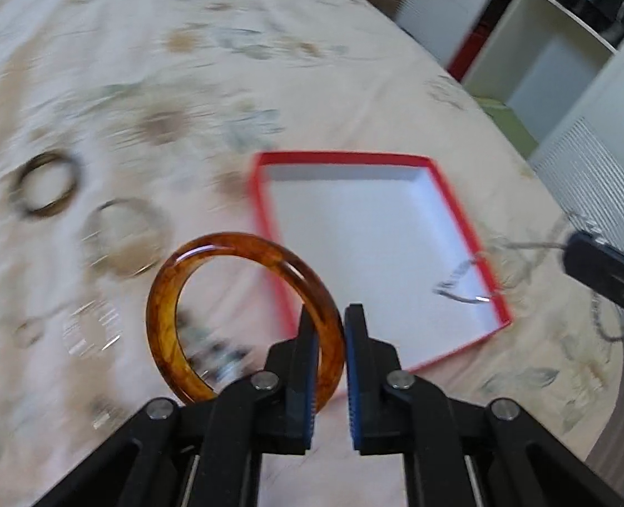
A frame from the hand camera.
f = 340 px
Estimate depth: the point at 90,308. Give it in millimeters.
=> The point at 90,308 sits about 219 mm away.
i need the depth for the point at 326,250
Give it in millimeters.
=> Around 302 mm.
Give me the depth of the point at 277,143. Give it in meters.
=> Depth: 0.345 m.
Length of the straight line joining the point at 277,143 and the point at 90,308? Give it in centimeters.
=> approx 24.3 cm
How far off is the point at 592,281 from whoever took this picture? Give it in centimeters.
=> It's about 11.2 cm away.
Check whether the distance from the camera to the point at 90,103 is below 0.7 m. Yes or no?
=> yes
